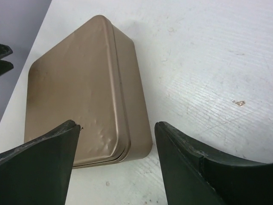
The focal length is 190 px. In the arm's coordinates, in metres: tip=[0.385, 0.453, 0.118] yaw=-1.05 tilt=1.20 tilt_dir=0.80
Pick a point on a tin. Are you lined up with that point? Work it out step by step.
Tin: pixel (81, 98)
Going straight down, the gripper lands at: (163, 132)
Error right in the picture ≈ -0.076 m
Error up in the picture ≈ 0.041 m
Picture right, in the arm's axes = (cos(yaw), sin(yaw)) = (cos(-1.05), sin(-1.05)) = (0.498, -0.867)
Picture up, in the arm's axes = (-sin(yaw), cos(yaw)) = (0.867, 0.498)
Move = error right · picture right + error up · picture up = -0.076 · (0.498, -0.867) + 0.041 · (0.867, 0.498) = (-0.002, 0.086) m
New position = tip + move = (0.385, 0.453) + (-0.002, 0.086) = (0.383, 0.539) m
Length of the move = √((-0.002)² + 0.086²) = 0.086 m
Lined up (within 0.02 m)? 0.086 ≥ 0.02, so no
